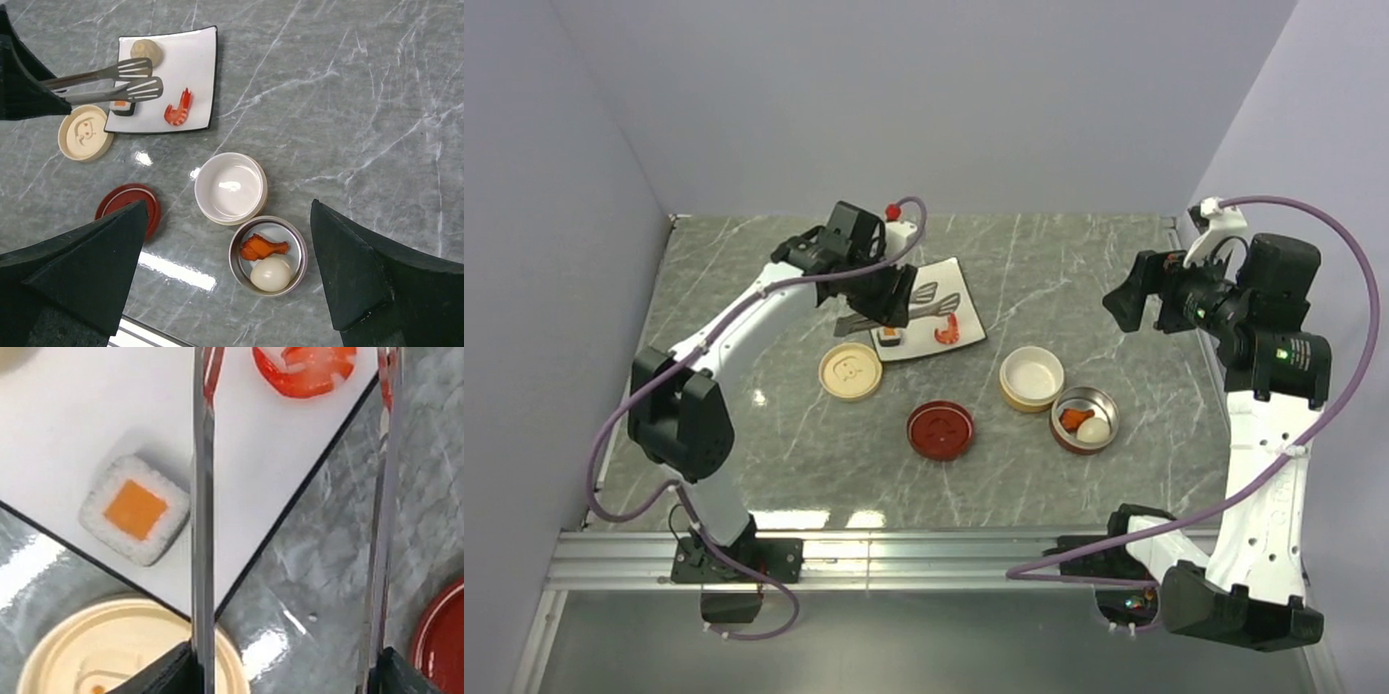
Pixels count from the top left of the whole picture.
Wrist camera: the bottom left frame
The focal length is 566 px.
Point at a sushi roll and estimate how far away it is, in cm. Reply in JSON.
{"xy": [135, 508], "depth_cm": 25.3}
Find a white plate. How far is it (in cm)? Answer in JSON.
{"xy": [39, 414], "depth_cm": 25.8}
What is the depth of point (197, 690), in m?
0.138
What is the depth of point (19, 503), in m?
0.261
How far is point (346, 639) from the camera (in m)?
0.325
